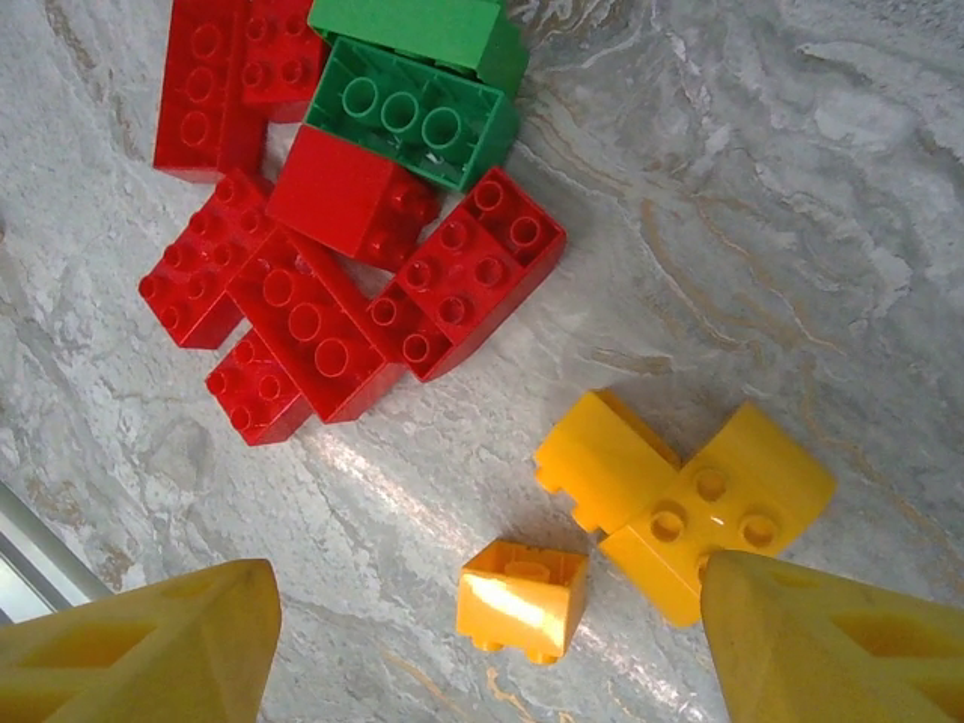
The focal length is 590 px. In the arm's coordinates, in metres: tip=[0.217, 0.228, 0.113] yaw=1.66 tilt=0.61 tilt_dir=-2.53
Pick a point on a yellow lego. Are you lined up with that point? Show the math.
Yellow lego: pixel (520, 594)
Going straight down, the gripper lands at: (579, 507)
Error right in the picture: about -0.015 m
Error up in the picture: about -0.022 m
Picture right, in the arm's axes = (cos(yaw), sin(yaw)) = (cos(1.66), sin(1.66)) = (-0.089, 0.996)
Picture up, in the arm's axes = (-sin(yaw), cos(yaw)) = (-0.996, -0.089)
Move = error right * picture right + error up * picture up = -0.015 * (-0.089, 0.996) + (-0.022) * (-0.996, -0.089) = (0.023, -0.013) m
Target = tip + move = (0.217, 0.228) + (0.023, -0.013) = (0.240, 0.215) m
Length of the move = sqrt(0.023^2 + (-0.013)^2) = 0.026 m
Lined up (within 0.02 m)? 0.026 >= 0.02, so no
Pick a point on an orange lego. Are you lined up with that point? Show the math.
Orange lego: pixel (750, 490)
Going straight down, the gripper lands at: (579, 507)
Error right in the picture: about 0.045 m
Error up in the picture: about 0.006 m
Picture right, in the arm's axes = (cos(yaw), sin(yaw)) = (cos(1.66), sin(1.66)) = (-0.089, 0.996)
Picture up, in the arm's axes = (-sin(yaw), cos(yaw)) = (-0.996, -0.089)
Move = error right * picture right + error up * picture up = 0.045 * (-0.089, 0.996) + 0.006 * (-0.996, -0.089) = (-0.010, 0.044) m
Target = tip + move = (0.217, 0.228) + (-0.010, 0.044) = (0.207, 0.272) m
Length of the move = sqrt((-0.010)^2 + 0.044^2) = 0.045 m
Lined up (within 0.02 m)? 0.045 >= 0.02, so no
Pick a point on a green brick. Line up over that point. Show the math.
Green brick: pixel (440, 124)
Going straight down, the gripper lands at: (579, 507)
Error right in the picture: about -0.039 m
Error up in the picture: about 0.118 m
Picture right, in the arm's axes = (cos(yaw), sin(yaw)) = (cos(1.66), sin(1.66)) = (-0.089, 0.996)
Picture up, in the arm's axes = (-sin(yaw), cos(yaw)) = (-0.996, -0.089)
Move = error right * picture right + error up * picture up = -0.039 * (-0.089, 0.996) + 0.118 * (-0.996, -0.089) = (-0.114, -0.049) m
Target = tip + move = (0.217, 0.228) + (-0.114, -0.049) = (0.103, 0.179) m
Length of the move = sqrt((-0.114)^2 + (-0.049)^2) = 0.124 m
Lined up to begin with (within 0.02 m)? 0.124 >= 0.02, so no
